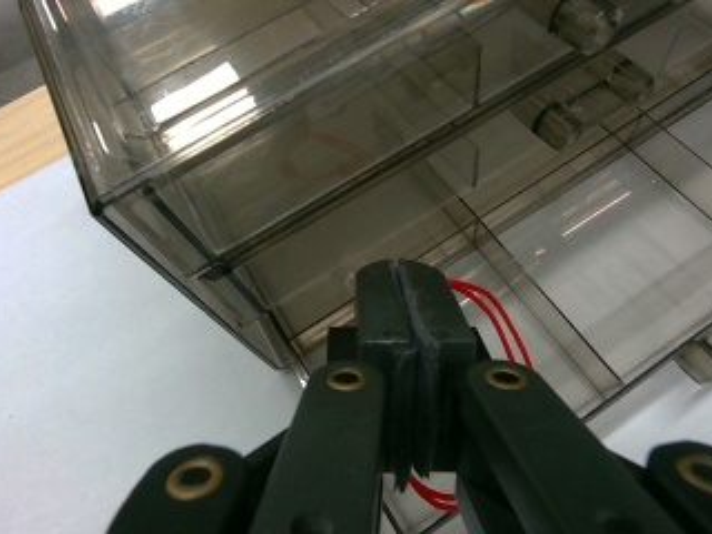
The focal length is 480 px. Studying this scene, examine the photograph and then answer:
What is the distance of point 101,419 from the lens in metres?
0.17

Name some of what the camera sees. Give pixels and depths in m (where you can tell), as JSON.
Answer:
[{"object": "red rubber band", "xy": [488, 308]}, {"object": "bottom drawer", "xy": [597, 256], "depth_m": 0.172}]

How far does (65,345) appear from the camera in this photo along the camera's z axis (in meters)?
0.19

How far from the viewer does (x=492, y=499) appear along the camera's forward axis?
6.7cm

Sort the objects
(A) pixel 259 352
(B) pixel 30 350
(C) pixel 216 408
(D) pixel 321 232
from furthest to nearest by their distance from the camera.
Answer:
(B) pixel 30 350
(C) pixel 216 408
(A) pixel 259 352
(D) pixel 321 232

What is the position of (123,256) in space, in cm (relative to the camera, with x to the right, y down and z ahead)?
(-9.9, -0.4, 20.5)

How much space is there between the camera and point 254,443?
0.16 meters

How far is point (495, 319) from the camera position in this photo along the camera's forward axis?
0.16 m

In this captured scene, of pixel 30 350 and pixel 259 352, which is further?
pixel 30 350

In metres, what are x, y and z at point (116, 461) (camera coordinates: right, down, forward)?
(-0.083, 0.067, 0.166)

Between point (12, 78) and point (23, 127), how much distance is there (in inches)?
46.06

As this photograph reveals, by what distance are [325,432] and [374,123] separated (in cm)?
6.5

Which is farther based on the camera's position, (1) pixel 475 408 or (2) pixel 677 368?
(2) pixel 677 368

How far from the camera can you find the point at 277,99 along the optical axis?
0.275ft

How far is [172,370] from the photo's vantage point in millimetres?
178

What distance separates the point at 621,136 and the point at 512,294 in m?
0.07

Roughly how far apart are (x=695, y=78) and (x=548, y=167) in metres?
0.07

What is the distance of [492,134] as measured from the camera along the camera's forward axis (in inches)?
5.06
